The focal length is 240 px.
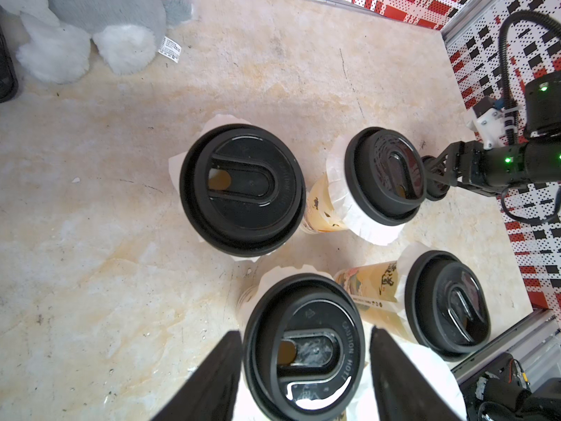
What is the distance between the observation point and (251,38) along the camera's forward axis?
41.0cm

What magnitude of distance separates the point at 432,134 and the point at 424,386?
1.895 ft

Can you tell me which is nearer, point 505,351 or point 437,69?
point 505,351

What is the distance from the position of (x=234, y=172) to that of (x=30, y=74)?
0.32 m

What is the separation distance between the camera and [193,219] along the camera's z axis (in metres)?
0.16

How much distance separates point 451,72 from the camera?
0.58 metres

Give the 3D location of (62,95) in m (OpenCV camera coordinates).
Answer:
(-0.258, -0.129, 0.311)

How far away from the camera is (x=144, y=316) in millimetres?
288

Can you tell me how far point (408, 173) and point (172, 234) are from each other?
279 millimetres

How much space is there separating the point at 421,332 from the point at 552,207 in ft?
2.00

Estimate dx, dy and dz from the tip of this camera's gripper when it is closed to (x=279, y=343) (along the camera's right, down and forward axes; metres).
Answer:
(-0.010, 0.023, 0.043)

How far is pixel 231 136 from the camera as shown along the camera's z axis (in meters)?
0.16

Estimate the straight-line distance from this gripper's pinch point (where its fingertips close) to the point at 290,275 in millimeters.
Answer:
77

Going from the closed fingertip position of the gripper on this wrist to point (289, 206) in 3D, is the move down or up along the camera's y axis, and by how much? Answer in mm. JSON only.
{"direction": "up", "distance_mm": 52}

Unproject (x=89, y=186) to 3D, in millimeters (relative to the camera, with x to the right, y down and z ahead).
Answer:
(-219, -26, 300)

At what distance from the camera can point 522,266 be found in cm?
56.2

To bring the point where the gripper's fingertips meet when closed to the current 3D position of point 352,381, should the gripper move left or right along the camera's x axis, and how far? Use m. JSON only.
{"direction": "right", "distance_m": 0.037}

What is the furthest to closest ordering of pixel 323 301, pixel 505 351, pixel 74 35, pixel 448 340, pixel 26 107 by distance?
pixel 505 351 → pixel 26 107 → pixel 74 35 → pixel 448 340 → pixel 323 301

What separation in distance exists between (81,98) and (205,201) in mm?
289

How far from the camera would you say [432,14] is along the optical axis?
1.917ft

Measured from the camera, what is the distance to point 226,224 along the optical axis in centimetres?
14.9

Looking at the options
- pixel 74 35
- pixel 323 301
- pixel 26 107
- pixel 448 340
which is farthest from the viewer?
pixel 26 107

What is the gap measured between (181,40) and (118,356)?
398 mm

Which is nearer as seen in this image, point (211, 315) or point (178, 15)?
point (211, 315)

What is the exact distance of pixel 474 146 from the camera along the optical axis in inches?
13.40

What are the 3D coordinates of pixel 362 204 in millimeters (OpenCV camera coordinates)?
(70, -5, 193)
